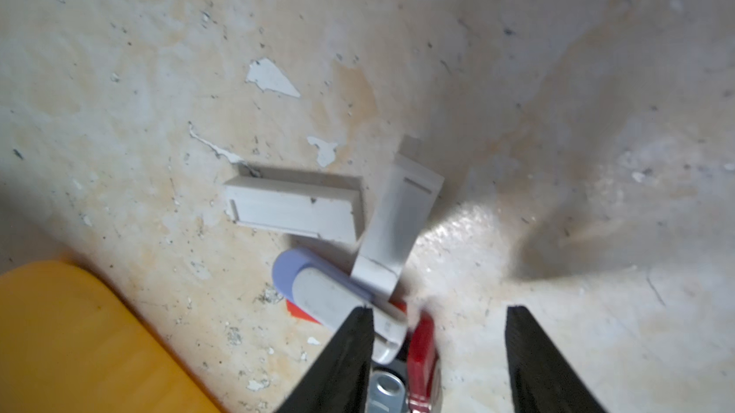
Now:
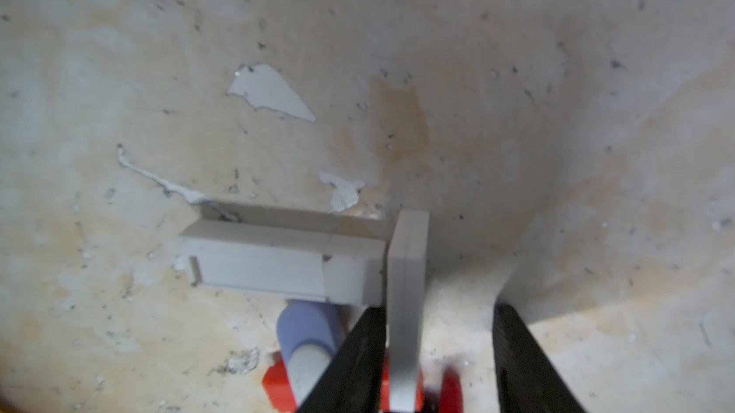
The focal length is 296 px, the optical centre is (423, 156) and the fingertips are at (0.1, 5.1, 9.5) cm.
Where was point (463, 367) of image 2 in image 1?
[435, 310]
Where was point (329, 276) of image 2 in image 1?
[317, 216]
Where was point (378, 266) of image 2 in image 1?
[352, 208]
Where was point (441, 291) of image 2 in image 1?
[407, 237]
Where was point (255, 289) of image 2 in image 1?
[272, 226]
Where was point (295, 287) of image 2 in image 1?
[297, 225]
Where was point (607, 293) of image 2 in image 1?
[546, 242]
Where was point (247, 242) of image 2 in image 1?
[263, 188]
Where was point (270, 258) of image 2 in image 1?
[279, 201]
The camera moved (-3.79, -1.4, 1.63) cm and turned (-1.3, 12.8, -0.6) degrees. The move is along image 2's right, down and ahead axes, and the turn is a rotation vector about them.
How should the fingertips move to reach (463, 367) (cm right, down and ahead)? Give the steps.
In image 1: (435, 310)
Lens distortion: small
Without the rotation = (435, 310) rotated by (1.3, -12.8, 0.6) degrees = (367, 304)
Disparity in x = 367 - 463 = -96 px
Pixels from centre = 367 - 423 = -56 px
Depth = (focal length × move right - pixels from centre × move ahead) / disparity = (296 × (-3.79) - (-56) × 1.63) / (-96) = (-1121.84 - (-91.28)) / (-96) = -1030.56 / (-96) = 10.7 cm
Right of the camera ≈ 1.4 cm
Down from the camera ≈ 7.1 cm
Offset = (right, down, depth) - fingertips = (1.4, 7.1, 10.7) - (0.1, 5.1, 9.5) = (1.3, 2.0, 1.2) cm
Would the fingertips close on that exact spot? no
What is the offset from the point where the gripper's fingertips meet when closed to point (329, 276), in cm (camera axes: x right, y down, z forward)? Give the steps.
In image 1: (317, 216)
Lens distortion: small
Without the rotation = (317, 216) rotated by (1.3, -12.8, 0.6) degrees = (234, 214)
Disparity in x = 234 - 329 = -95 px
Pixels from centre = 234 - 423 = -189 px
Depth = (focal length × move right - pixels from centre × move ahead) / disparity = (296 × (-3.79) - (-189) × 1.63) / (-95) = (-1121.84 - (-308.07)) / (-95) = -813.77 / (-95) = 8.6 cm
Right of the camera ≈ -2.7 cm
Down from the camera ≈ 3.2 cm
Offset = (right, down, depth) - fingertips = (-2.7, 3.2, 8.6) - (0.1, 5.1, 9.5) = (-2.8, -1.9, -0.9) cm
Would the fingertips close on that exact spot? no
